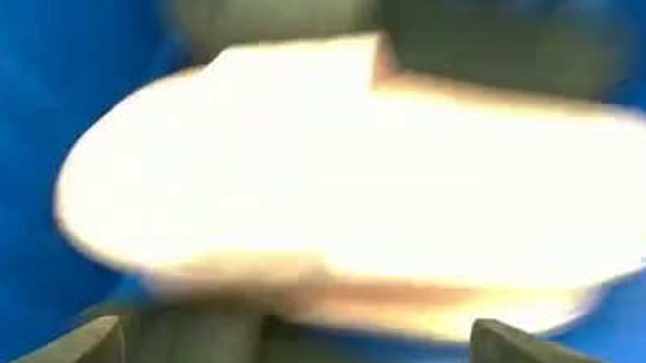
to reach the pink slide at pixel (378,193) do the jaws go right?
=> yes
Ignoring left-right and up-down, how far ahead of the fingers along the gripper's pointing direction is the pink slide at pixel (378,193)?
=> Roughly 11.3cm ahead of the tips.
